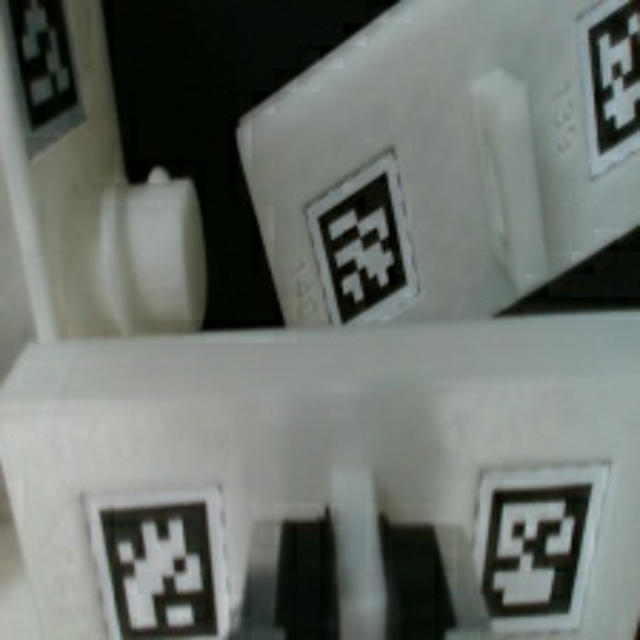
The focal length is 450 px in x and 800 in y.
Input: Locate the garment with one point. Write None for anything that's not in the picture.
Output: None
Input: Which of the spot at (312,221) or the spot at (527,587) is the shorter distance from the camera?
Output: the spot at (527,587)
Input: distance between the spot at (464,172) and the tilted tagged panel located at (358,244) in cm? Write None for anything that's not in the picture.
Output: 3.0 centimeters
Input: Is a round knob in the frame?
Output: yes
